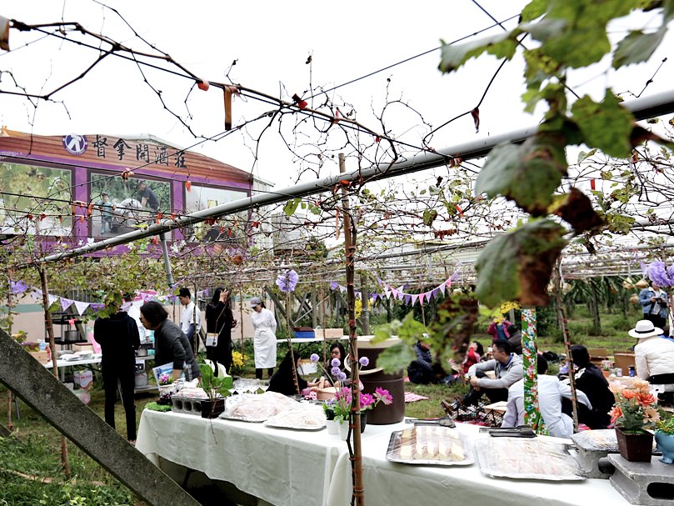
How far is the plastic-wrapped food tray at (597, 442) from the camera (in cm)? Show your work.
Opposite edges: (571, 440), (617, 440)
Actual size: about 20.5 cm
Size in the image = 617 - 571 = 46 px
Focal length: about 540 px
Distance = focal length * actual size / size in the image = 540 * 20.5 / 46 = 240.7 cm
